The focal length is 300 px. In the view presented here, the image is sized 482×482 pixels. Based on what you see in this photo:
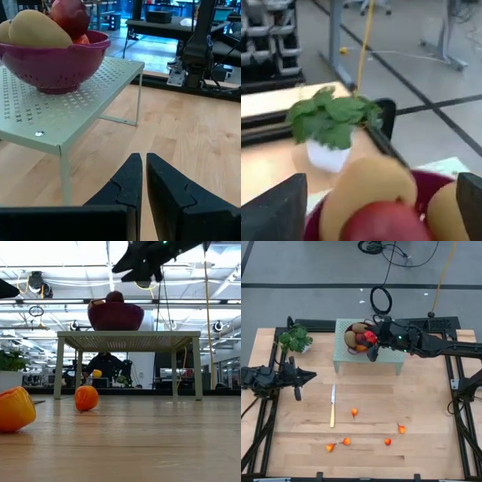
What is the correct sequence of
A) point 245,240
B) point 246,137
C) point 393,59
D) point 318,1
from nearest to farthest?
point 245,240
point 246,137
point 393,59
point 318,1

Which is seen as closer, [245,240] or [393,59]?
[245,240]

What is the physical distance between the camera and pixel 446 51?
120.98 inches

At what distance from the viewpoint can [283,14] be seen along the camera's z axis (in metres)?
2.031

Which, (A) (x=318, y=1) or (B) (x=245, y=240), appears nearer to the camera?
(B) (x=245, y=240)

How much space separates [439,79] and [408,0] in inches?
102.07

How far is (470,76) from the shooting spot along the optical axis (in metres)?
2.882

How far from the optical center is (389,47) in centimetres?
328.3

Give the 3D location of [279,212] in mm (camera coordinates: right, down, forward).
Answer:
(-21, 24, 75)

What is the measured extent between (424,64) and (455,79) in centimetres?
36.7

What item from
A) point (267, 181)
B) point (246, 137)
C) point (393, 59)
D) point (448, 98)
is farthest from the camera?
point (393, 59)

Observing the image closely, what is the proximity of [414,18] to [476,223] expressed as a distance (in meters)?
4.377

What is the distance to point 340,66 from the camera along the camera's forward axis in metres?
2.698

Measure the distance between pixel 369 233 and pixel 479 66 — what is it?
10.464ft

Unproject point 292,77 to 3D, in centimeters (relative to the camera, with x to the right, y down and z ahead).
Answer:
(-51.3, -31.4, 224.7)

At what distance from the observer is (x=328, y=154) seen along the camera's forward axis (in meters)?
0.477

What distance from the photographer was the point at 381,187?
0.590 feet

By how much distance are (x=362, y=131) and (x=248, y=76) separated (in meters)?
1.785

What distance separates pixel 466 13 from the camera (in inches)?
117.52

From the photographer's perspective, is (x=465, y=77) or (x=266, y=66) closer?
(x=266, y=66)

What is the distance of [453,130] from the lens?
213.9 cm

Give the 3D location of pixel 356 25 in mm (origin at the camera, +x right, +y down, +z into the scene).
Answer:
(-67, -1141, 3705)

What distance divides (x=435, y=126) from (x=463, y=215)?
6.966ft
